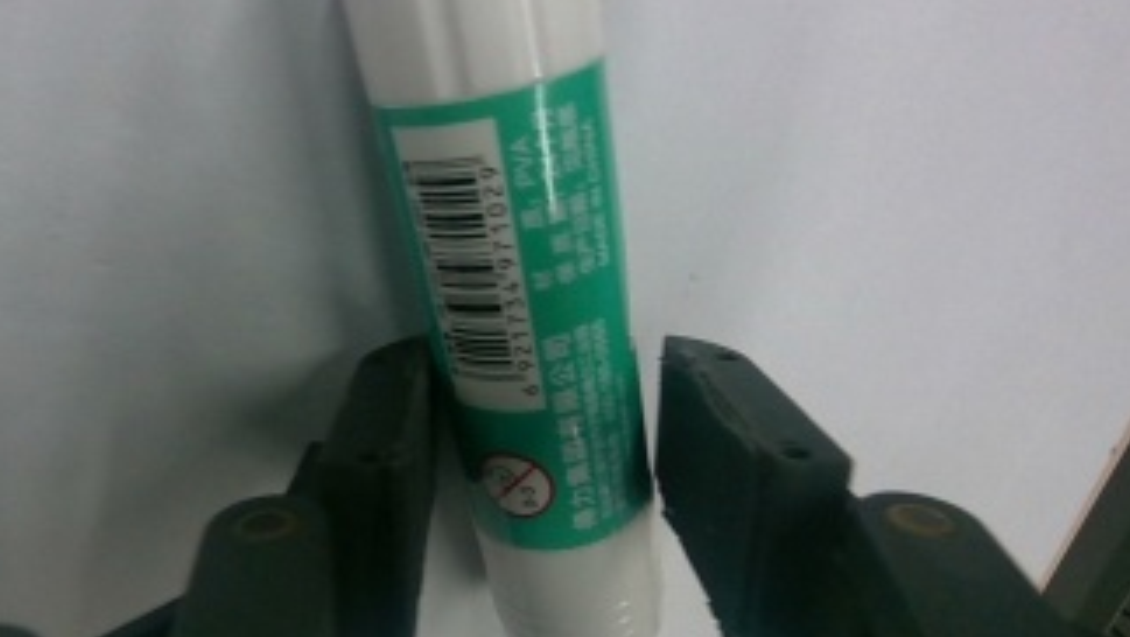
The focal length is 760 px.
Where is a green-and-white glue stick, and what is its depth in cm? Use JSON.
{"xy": [526, 288], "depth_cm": 7.8}
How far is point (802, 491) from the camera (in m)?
0.067
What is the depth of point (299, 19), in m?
0.081
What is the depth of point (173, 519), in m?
0.095
